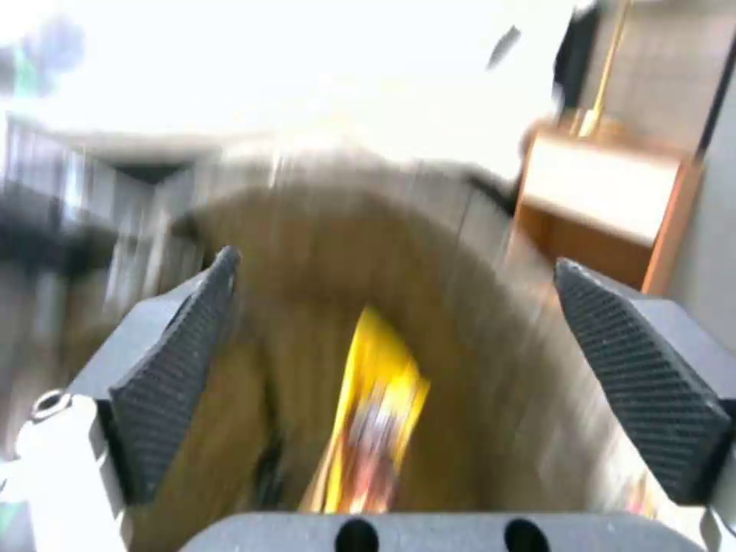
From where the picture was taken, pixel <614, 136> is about 98.5 cm away.
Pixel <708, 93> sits 102.2 cm from the camera.
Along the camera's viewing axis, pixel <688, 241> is 109.6 cm out.
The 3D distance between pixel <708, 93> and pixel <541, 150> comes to 45.4 cm.
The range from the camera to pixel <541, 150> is 107.8 cm.
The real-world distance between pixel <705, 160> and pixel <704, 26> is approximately 27.1 cm.
